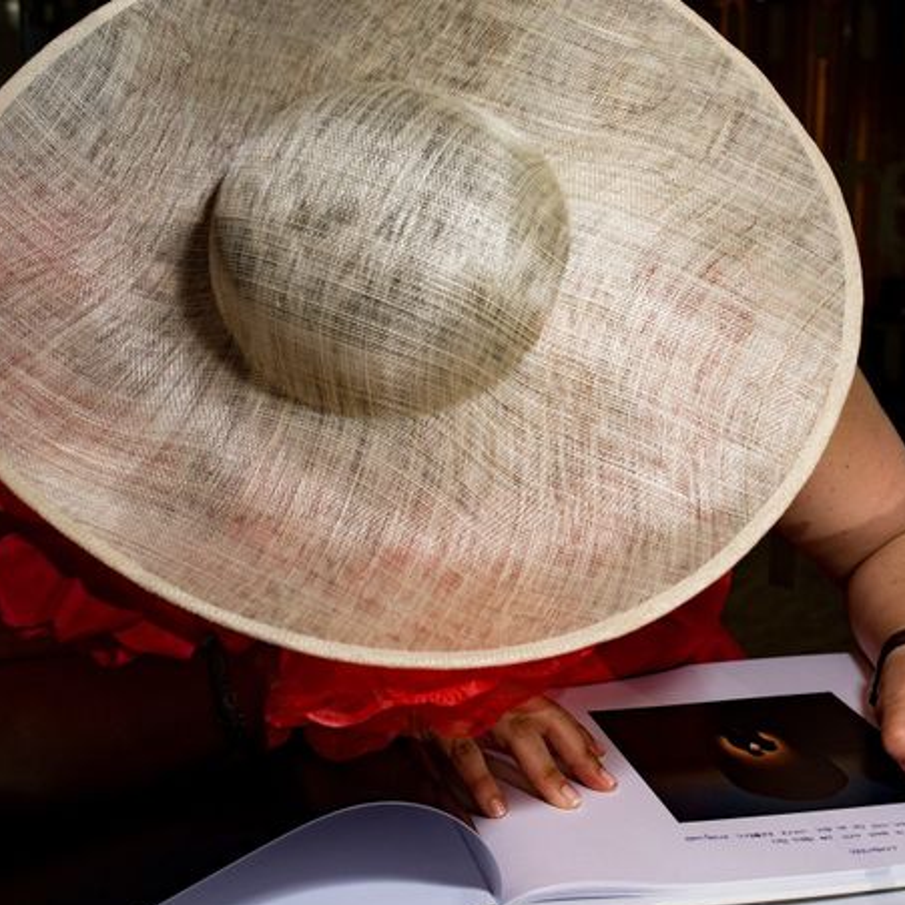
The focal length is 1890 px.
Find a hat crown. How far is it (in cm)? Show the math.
Pixel: (384, 249)
Edges: (211, 273), (564, 225)
Apparent size = √((564 − 211)² + (273 − 225)²) = 356 px
Real size ≈ 15.9 cm
Distance = focal length × real size / apparent size = 1890 × 15.9 / 356 = 84.4 cm
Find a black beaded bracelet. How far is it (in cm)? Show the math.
Pixel: (227, 699)
Edges: (207, 637), (243, 753)
Apparent size = √((243 − 207)² + (753 − 637)²) = 121 px
Real size ≈ 6.9 cm
Distance = focal length × real size / apparent size = 1890 × 6.9 / 121 = 107.8 cm
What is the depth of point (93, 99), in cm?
92.2
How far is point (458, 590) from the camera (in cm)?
84.9
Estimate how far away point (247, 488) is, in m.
0.880
